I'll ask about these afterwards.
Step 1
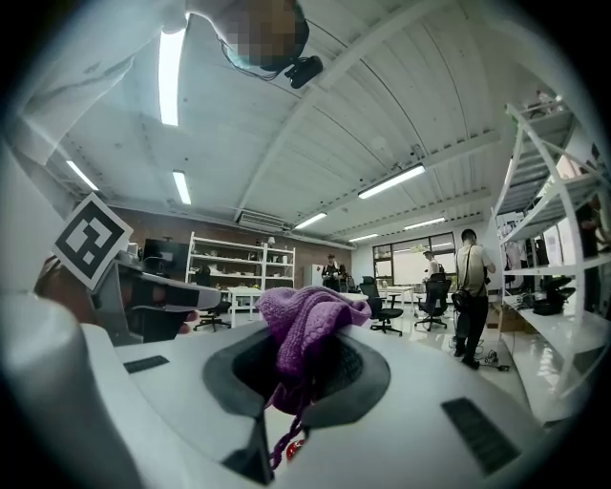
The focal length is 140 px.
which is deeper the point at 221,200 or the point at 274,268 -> Of the point at 221,200 and the point at 274,268, the more remote from the camera is the point at 274,268.
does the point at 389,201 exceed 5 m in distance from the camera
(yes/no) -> No
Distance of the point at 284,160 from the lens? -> The z-distance from the camera to the point at 284,160 is 2.11 m.
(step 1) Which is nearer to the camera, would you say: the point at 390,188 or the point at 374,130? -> The nearer to the camera, of the point at 390,188 and the point at 374,130, is the point at 374,130.
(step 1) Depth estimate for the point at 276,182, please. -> The photo places the point at 276,182 at a depth of 2.67 m.
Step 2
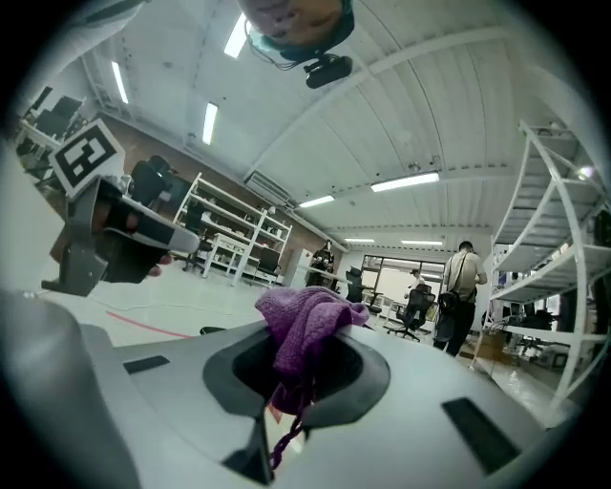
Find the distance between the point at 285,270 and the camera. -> The distance from the camera to the point at 285,270 is 5.10 m.
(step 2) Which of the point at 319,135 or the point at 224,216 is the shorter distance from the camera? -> Out of the point at 319,135 and the point at 224,216, closest to the camera is the point at 319,135.
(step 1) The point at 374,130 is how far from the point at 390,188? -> distance from the point at 390,188 to the point at 374,130 is roughly 1.49 m
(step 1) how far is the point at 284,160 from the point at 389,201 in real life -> The segment joining the point at 389,201 and the point at 284,160 has a length of 2.59 m.
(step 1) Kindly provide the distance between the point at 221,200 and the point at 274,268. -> The point at 221,200 and the point at 274,268 sit about 2.60 m from each other.
